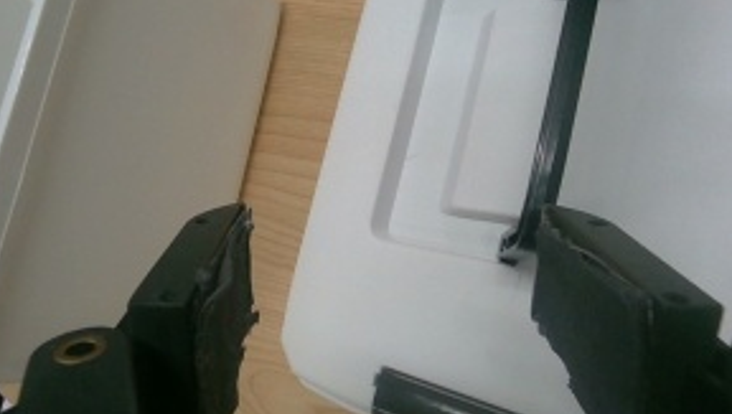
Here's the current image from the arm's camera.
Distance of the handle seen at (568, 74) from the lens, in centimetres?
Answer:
14.7 centimetres.
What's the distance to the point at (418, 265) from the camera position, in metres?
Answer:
0.200 metres.
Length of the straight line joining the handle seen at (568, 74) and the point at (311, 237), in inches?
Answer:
4.8 inches.
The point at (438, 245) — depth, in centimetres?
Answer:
20.3 centimetres.
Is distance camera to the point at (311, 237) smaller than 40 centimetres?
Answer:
Yes.
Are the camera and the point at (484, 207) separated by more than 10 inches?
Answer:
No.
